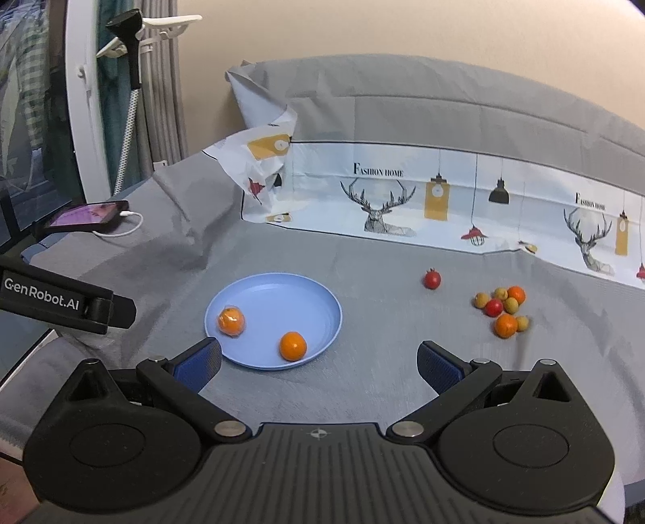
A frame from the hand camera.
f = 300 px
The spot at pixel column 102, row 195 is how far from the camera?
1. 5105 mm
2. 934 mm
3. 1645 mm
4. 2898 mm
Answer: 2
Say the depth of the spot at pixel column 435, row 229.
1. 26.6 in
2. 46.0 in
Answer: 1
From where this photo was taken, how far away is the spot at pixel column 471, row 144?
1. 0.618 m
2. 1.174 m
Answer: 1
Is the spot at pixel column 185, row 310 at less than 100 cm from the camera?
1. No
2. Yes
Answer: 2
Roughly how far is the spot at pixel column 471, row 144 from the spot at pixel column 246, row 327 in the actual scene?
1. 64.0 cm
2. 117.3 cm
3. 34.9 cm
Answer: 1
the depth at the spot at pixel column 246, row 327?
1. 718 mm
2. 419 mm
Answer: 2
